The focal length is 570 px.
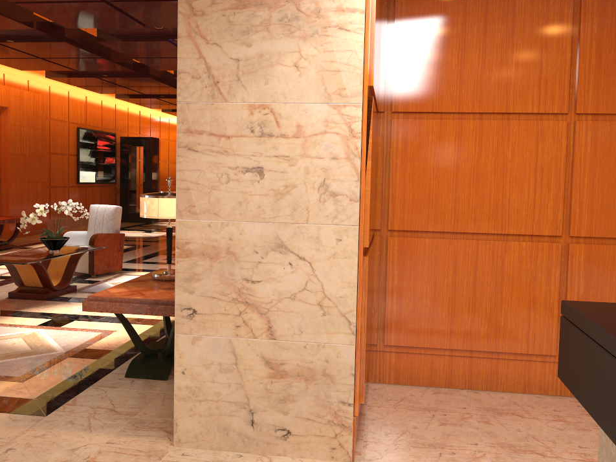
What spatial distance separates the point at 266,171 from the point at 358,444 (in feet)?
5.09

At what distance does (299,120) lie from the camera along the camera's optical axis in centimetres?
282

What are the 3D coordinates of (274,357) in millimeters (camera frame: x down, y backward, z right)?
(643, -2944, -172)

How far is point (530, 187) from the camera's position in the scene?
12.3 ft

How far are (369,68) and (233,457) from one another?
2074 mm

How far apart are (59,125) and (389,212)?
1223 centimetres

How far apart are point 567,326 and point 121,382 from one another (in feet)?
11.0

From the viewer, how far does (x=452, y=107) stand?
3.78 metres

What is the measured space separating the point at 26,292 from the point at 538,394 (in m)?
5.41

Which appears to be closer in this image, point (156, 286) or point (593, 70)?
point (593, 70)

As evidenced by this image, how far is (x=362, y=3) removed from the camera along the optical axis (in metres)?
2.72

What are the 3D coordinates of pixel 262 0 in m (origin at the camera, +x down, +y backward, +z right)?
(-1.14, -2.79, -0.22)

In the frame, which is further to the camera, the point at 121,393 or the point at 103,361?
the point at 103,361

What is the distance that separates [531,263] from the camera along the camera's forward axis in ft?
12.4

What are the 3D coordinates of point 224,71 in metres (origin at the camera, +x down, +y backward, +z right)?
(-0.80, -2.85, -0.42)

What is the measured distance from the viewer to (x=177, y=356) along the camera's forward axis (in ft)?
9.90

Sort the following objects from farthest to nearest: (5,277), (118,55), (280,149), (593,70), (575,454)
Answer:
1. (118,55)
2. (5,277)
3. (593,70)
4. (575,454)
5. (280,149)

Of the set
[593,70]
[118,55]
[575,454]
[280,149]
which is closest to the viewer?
[280,149]

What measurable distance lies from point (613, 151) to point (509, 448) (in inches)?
77.9

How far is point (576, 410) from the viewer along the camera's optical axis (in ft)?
12.0

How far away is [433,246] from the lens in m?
3.88

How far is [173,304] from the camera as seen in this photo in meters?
3.79

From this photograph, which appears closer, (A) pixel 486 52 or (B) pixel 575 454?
(B) pixel 575 454
